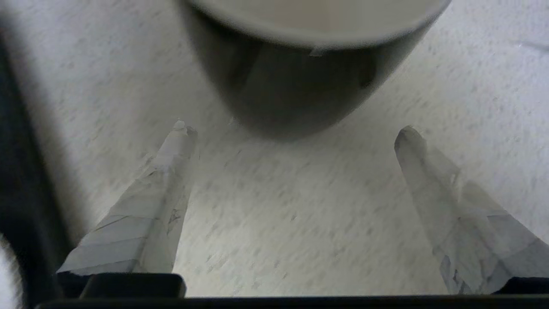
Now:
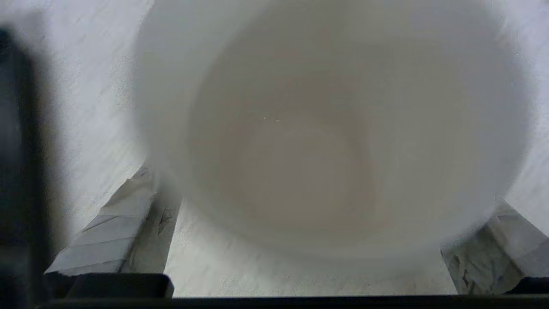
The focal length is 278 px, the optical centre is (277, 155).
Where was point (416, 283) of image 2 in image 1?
[396, 170]
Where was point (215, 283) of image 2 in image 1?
[223, 193]
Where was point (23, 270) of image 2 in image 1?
[33, 205]
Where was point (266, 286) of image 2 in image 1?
[271, 190]
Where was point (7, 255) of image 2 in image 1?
[14, 193]
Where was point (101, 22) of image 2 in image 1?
out of view
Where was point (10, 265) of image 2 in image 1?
[19, 200]
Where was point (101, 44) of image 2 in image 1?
out of view
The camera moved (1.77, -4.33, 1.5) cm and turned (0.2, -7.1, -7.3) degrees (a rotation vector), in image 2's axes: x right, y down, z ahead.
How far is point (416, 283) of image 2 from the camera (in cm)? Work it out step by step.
Same point in image 1: (396, 170)
Lens distortion: small
With the camera's turn undone = (396, 170) rotated by (-0.2, 7.1, 7.3) degrees = (436, 190)
Disparity in y = 190 - 283 = -93 px
Pixels from centre = 190 - 155 = 35 px
Depth = (focal length * move down - pixels from centre * move ahead) / disparity = (278 * (-4.33) - 35 * 1.5) / (-93) = (-1203.74 - 52.5) / (-93) = -1256.24 / (-93) = 13.5 cm
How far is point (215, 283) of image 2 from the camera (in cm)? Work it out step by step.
Same point in image 1: (223, 193)
Lens distortion: small
With the camera's turn undone = (223, 193) rotated by (-0.2, 7.1, 7.3) degrees = (254, 188)
Disparity in y = 188 - 283 = -95 px
Pixels from centre = 188 - 155 = 33 px
Depth = (focal length * move down - pixels from centre * move ahead) / disparity = (278 * (-4.33) - 33 * 1.5) / (-95) = (-1203.74 - 49.5) / (-95) = -1253.24 / (-95) = 13.2 cm
